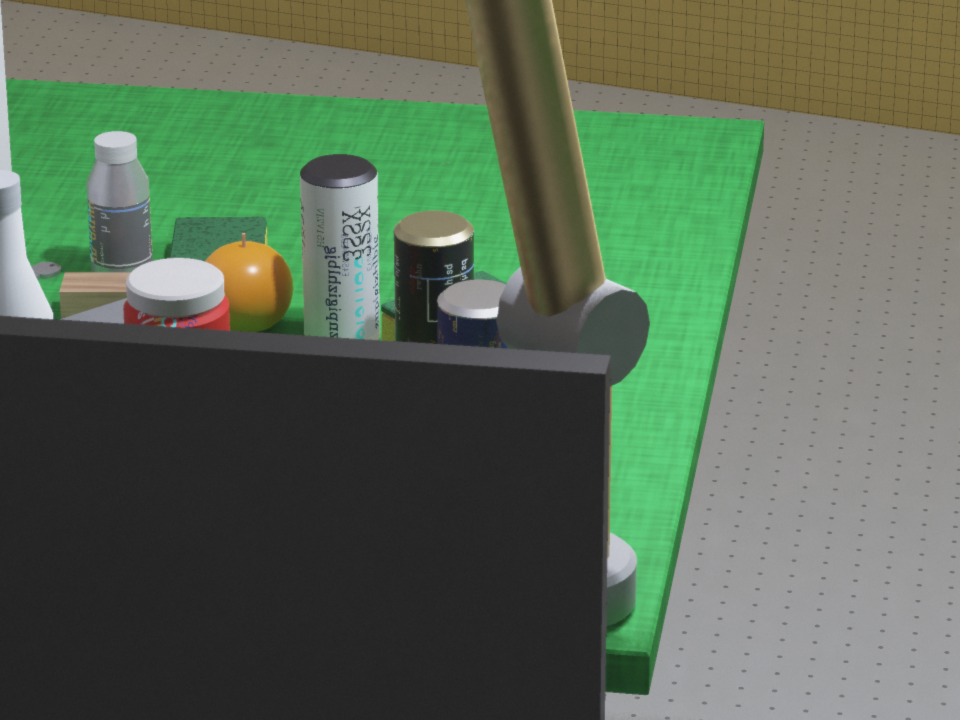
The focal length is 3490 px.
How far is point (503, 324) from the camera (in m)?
2.043
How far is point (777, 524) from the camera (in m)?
4.134
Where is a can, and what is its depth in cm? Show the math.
Location: (340, 247)
Edge pixels: (302, 247), (377, 246)
Size in pixels = √((377 − 302)² + (247 − 246)²) = 75 px
Actual size ≈ 5.2 cm
Distance = focal length × actual size ÷ size in pixels = 3490 × 5.2 ÷ 75 = 242.0 cm
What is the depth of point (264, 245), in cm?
246.3
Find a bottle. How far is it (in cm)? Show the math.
Location: (118, 206)
Edge pixels: (114, 131), (122, 272)
Size in pixels = √((122 − 114)² + (272 − 131)²) = 141 px
Actual size ≈ 10.2 cm
Distance = focal length × actual size ÷ size in pixels = 3490 × 10.2 ÷ 141 = 252.5 cm
